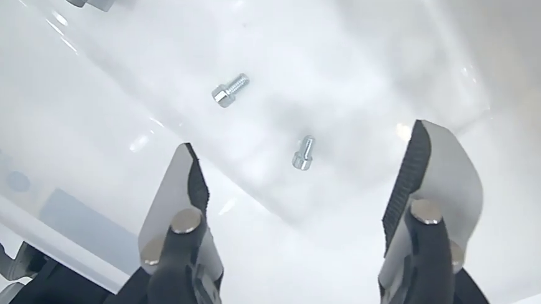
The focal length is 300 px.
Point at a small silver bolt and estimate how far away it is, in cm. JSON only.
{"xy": [224, 93], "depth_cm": 17.9}
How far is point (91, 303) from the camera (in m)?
0.572
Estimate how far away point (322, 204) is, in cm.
23.4
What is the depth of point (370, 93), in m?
0.184
